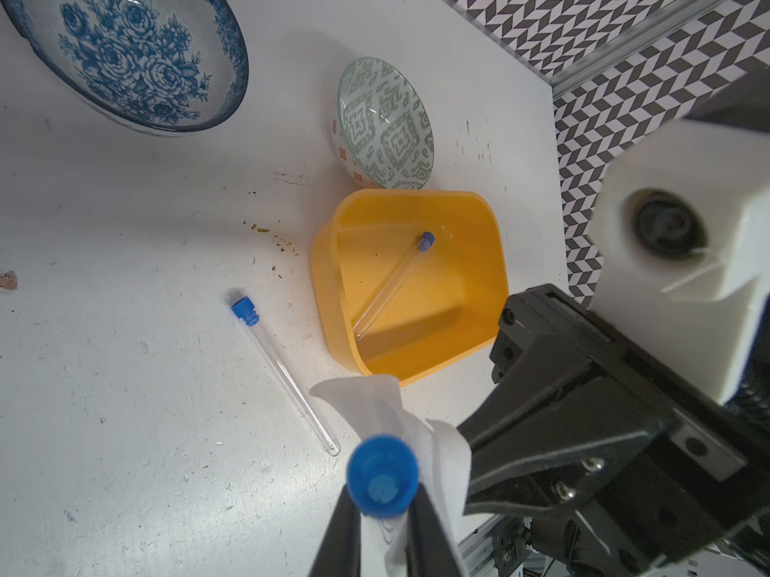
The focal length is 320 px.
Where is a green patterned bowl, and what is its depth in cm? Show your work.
Location: (387, 135)
Endpoints: (339, 120), (430, 125)
Size in the image = √((430 - 339)² + (125 - 120)²) = 91 px
Physical size ≈ 10.0 cm
Distance from the camera = focal length × physical size / size in the image = 320 × 10.0 / 91 = 35.2 cm
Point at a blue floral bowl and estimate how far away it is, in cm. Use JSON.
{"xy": [153, 58], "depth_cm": 23.1}
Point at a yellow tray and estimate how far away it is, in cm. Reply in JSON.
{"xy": [438, 321], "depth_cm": 42.7}
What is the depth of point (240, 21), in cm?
29.0
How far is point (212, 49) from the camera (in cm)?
23.8
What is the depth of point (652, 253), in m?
0.085
